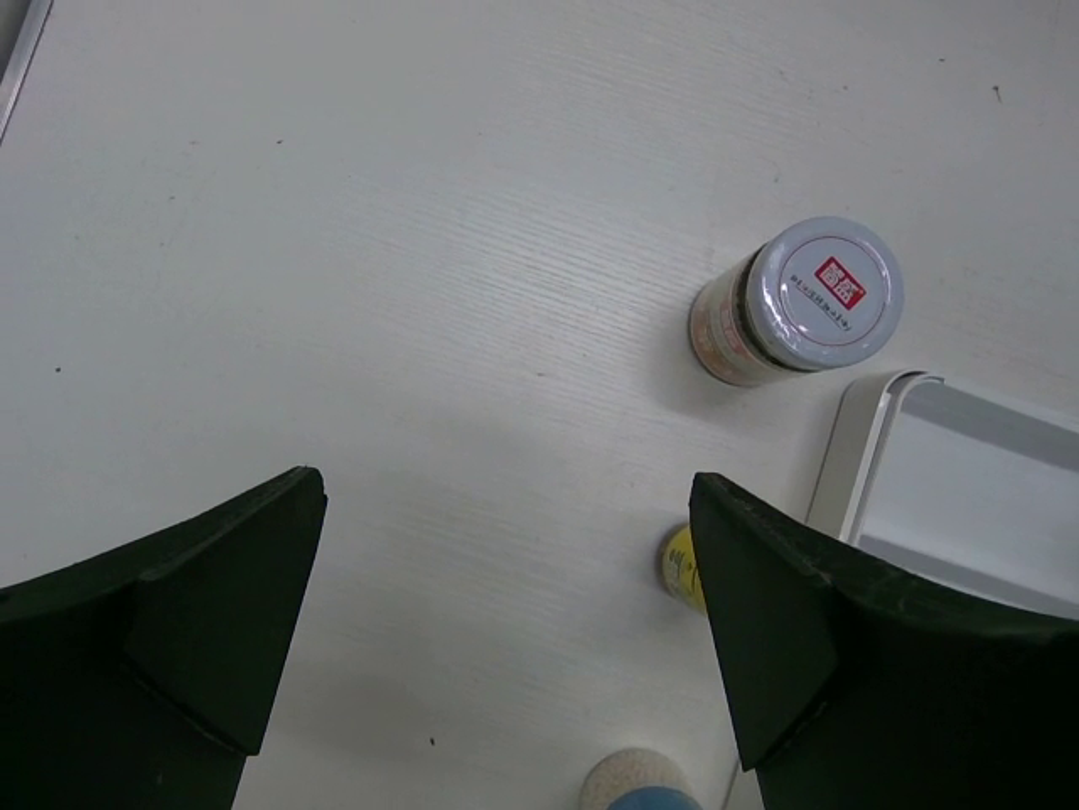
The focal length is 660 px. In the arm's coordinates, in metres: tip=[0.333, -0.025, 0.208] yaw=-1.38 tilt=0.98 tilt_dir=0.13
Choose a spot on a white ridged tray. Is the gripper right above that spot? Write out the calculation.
White ridged tray: pixel (950, 480)
Going straight down, the gripper lands at: (483, 476)
Gap right in the picture ≈ 0.249 m
Gap up in the picture ≈ -0.001 m
Picture right, in the arm's axes = (cos(yaw), sin(yaw)) = (cos(-1.38), sin(-1.38)) = (0.190, -0.982)
Picture up, in the arm's axes = (-sin(yaw), cos(yaw)) = (0.982, 0.190)
Move = gap right · picture right + gap up · picture up = 0.249 · (0.190, -0.982) + (-0.001) · (0.982, 0.190) = (0.046, -0.245) m
New position = tip + move = (0.333, -0.025) + (0.046, -0.245) = (0.379, -0.270) m
Distance to move = √(0.046² + (-0.245)²) = 0.249 m
Lined up (within 0.02 m)? 0.249 ≥ 0.02, so no
